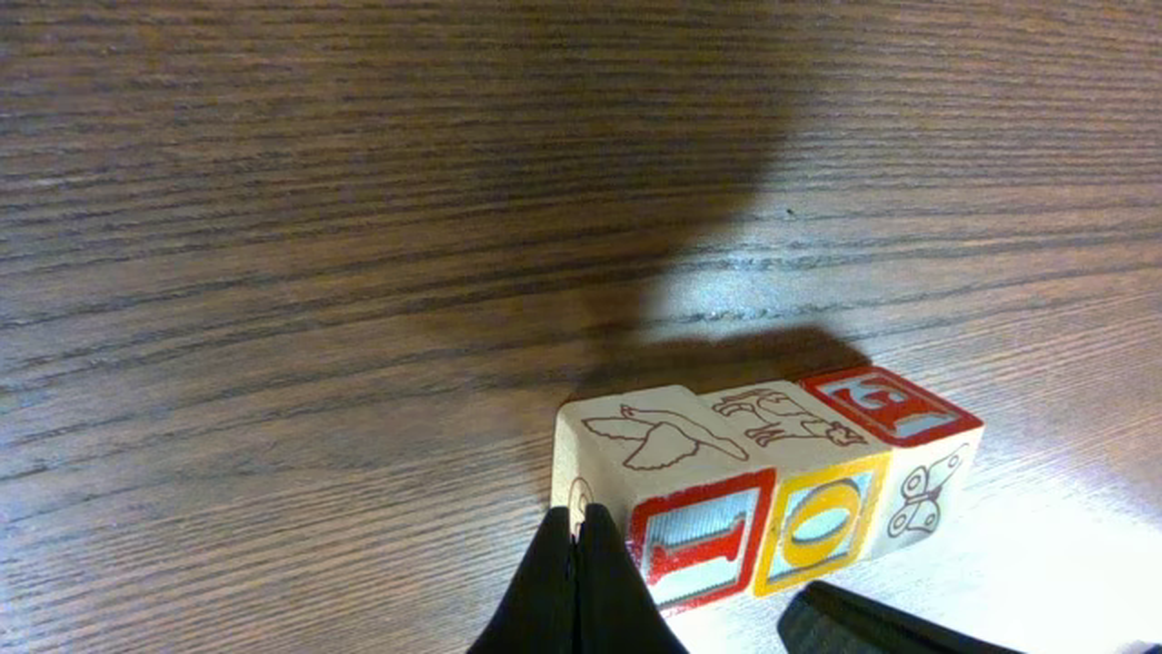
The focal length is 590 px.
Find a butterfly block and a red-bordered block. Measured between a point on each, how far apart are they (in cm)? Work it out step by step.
Butterfly block: at (930, 433), depth ≈ 12.5 cm
Red-bordered block: at (696, 527), depth ≈ 10.0 cm
Difference across the image ≈ 5.6 cm
Depth difference = 12.5 - 10.0 = 2.5 cm
Distance = √(difference across the image² + depth difference²) = √(5.6² + 2.5²) = 6.1 cm
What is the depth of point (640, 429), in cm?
11.1
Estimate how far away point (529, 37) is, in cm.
8.8
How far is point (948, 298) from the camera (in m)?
0.156
